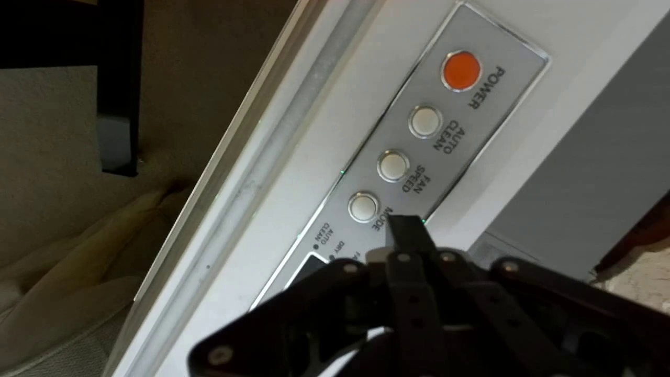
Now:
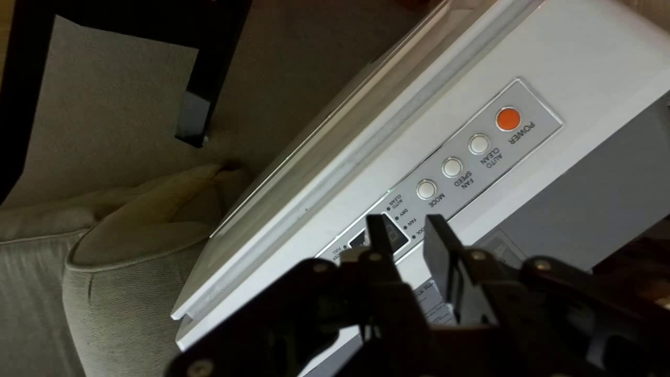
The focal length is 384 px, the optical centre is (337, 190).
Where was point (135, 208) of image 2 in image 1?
[61, 270]
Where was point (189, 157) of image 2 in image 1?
[128, 188]
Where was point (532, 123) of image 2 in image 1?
[499, 69]
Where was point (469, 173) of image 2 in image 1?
[420, 168]
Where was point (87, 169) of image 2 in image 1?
[19, 229]
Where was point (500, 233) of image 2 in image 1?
[489, 238]
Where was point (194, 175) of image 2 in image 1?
[136, 208]
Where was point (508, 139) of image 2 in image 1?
[468, 102]
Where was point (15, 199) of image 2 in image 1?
out of view
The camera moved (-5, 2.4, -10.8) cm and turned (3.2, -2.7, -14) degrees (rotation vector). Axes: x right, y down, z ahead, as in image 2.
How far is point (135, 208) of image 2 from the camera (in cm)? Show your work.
Match in image 1: (61, 270)
Lens distortion: small
With the camera's turn undone = (61, 270) rotated by (-3.2, 2.7, 14) degrees = (72, 224)
Disparity in x = 72 - 135 = -63 px
Pixels from centre = 72 - 337 = -265 px
Depth = (focal length * move right - pixels from centre * move ahead) / disparity = (384 * (-5) - (-265) * (-10.8)) / (-63) = (-1920 - 2862) / (-63) = -4782 / (-63) = 75.9 cm
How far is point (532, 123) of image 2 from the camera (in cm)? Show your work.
Match in image 1: (499, 69)
Lens distortion: small
With the camera's turn undone = (499, 69) rotated by (-3.2, 2.7, 14) degrees = (541, 135)
Disparity in y = 135 - 123 = 12 px
Pixels from centre = 135 - 190 = -55 px
Depth = (focal length * move down - pixels from centre * move ahead) / disparity = (384 * 2.4 - (-55) * (-10.8)) / 12 = (921.6 - 594) / 12 = 327.6 / 12 = 27.3 cm
